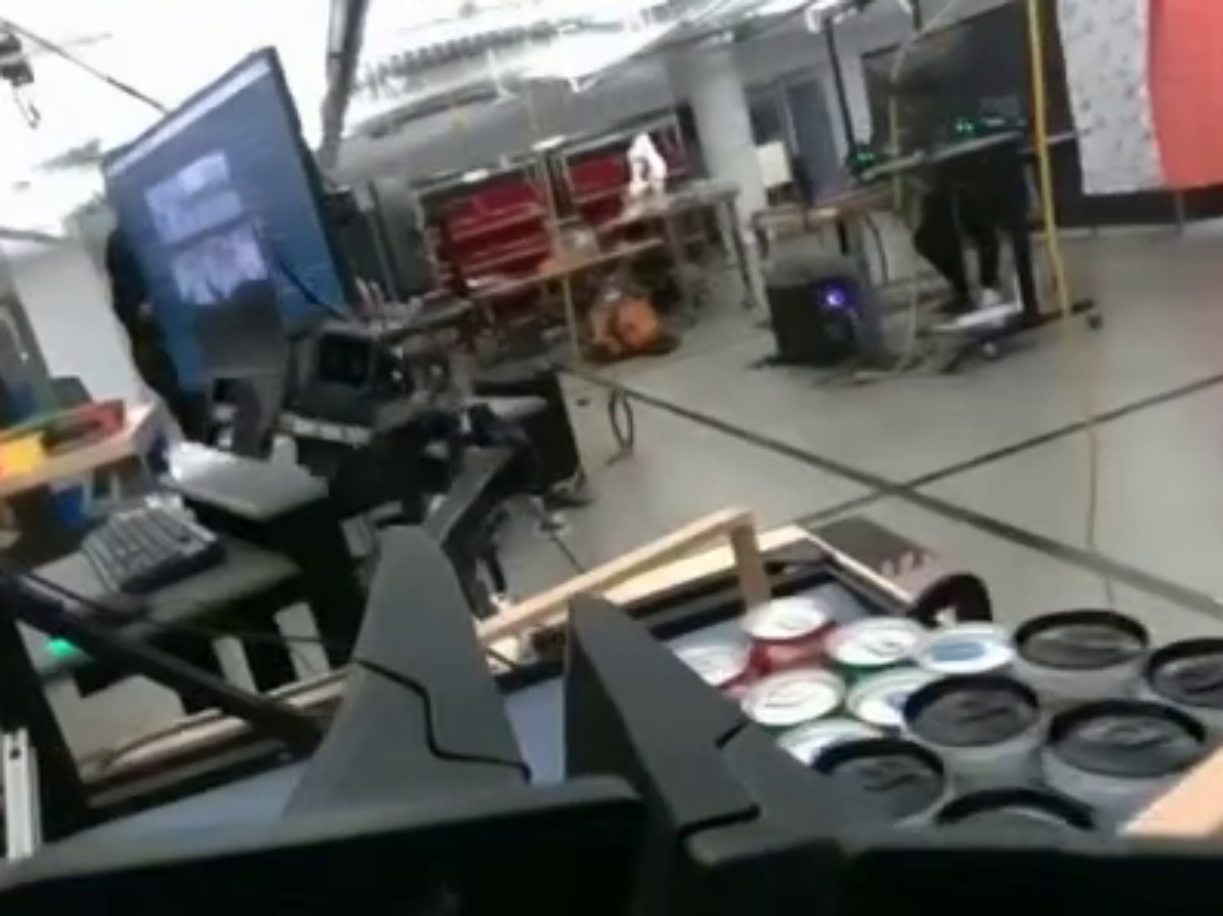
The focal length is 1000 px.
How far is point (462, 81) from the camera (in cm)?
489.5
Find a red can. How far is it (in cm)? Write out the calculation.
Pixel: (788, 628)
Opposite edges: (751, 641), (829, 625)
Span in pixels = sqrt((829 - 751)^2 + (641 - 625)^2) = 80 px
Actual span ≈ 4.7 cm
Distance = focal length * actual span / span in pixels = 1000 * 4.7 / 80 = 58.8 cm
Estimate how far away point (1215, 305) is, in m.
4.157
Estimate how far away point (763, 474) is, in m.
3.624
